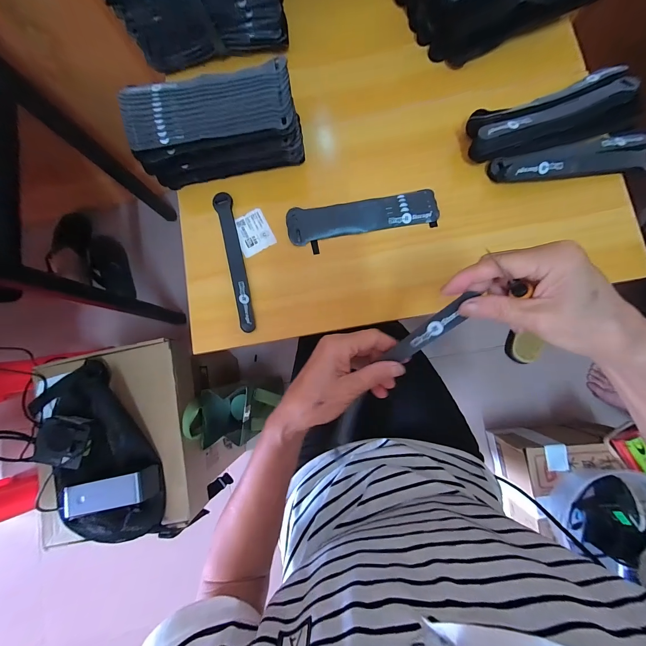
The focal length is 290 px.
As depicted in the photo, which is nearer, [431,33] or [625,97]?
[625,97]

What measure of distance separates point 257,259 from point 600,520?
78.0cm

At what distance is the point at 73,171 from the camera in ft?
3.861

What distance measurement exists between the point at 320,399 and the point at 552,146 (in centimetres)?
43.1

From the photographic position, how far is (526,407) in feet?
2.604

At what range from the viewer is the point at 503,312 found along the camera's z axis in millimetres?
217

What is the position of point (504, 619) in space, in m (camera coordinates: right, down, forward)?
(0.116, 0.189, 0.186)

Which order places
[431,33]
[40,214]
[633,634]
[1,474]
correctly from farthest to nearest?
[40,214]
[1,474]
[431,33]
[633,634]

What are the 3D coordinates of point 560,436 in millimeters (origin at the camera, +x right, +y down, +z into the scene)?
(613, 295, 753)

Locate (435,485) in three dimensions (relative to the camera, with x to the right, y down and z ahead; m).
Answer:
(0.134, 0.193, 0.347)

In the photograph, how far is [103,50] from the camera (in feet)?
3.007

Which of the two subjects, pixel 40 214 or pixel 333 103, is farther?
pixel 40 214

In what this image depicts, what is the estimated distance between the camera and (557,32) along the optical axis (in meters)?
0.423

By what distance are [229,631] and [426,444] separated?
0.302m

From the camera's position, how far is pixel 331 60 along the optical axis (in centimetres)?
60.7

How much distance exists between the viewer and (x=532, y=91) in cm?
46.5

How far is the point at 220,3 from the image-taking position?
373 mm

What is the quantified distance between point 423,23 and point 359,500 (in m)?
0.642

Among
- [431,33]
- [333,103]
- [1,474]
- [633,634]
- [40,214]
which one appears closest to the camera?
[633,634]

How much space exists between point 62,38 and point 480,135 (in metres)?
1.192

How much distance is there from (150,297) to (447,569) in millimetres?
1094

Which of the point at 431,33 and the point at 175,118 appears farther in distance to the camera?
the point at 431,33

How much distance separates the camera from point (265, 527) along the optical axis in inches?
11.56
